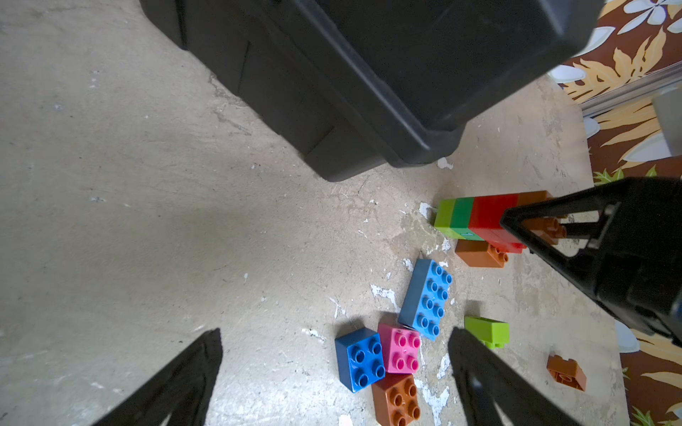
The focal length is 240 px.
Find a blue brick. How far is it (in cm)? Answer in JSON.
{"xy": [358, 347], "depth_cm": 18.3}
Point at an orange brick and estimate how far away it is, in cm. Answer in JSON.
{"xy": [394, 391], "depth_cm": 19.0}
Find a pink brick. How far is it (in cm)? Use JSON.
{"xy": [401, 342], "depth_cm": 20.2}
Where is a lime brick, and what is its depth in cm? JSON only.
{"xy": [488, 330], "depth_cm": 24.9}
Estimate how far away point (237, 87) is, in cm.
17.2
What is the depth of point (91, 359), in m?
0.127
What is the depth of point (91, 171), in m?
0.139
